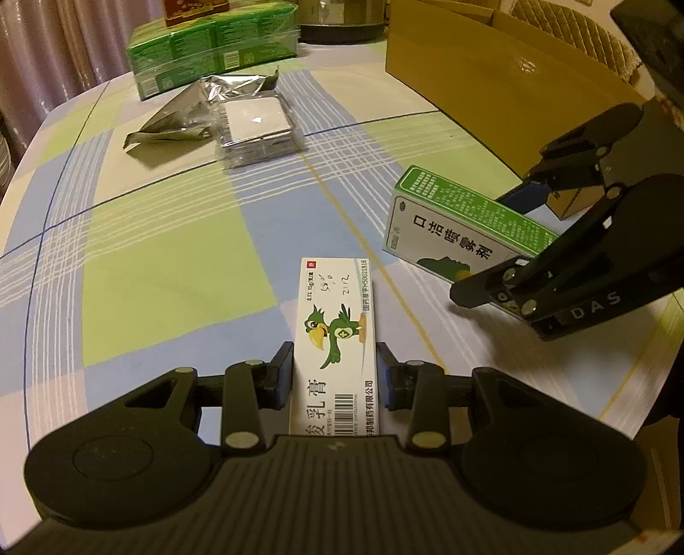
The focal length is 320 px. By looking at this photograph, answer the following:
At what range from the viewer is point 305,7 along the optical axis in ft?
1.39

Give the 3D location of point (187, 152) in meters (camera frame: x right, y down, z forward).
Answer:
(-0.151, -0.122, 0.282)

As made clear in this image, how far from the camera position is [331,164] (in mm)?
269

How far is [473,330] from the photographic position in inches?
7.19

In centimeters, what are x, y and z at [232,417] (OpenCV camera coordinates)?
(-2.5, 3.5, 6.8)

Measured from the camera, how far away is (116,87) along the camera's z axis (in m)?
0.41

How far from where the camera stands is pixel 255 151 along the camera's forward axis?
0.26 meters

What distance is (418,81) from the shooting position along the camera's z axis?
349 mm

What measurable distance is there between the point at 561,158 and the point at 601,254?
88mm

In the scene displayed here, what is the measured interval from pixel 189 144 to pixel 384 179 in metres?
0.20

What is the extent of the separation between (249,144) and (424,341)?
0.21m

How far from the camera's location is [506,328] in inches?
7.21

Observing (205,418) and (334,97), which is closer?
(205,418)

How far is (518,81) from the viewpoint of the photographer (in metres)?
0.22

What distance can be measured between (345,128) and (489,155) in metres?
0.15

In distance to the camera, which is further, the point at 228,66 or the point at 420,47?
the point at 228,66

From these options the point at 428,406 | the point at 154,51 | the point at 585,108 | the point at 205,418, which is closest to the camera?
the point at 428,406

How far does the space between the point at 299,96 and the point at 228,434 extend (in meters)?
0.38

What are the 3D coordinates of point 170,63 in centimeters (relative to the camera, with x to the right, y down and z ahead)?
(-23.7, -30.0, 33.9)

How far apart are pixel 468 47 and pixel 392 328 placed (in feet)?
0.95

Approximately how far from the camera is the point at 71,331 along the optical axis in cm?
17.1

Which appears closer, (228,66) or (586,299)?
(586,299)

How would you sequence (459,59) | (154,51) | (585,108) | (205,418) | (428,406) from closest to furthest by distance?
(428,406) < (205,418) < (585,108) < (459,59) < (154,51)
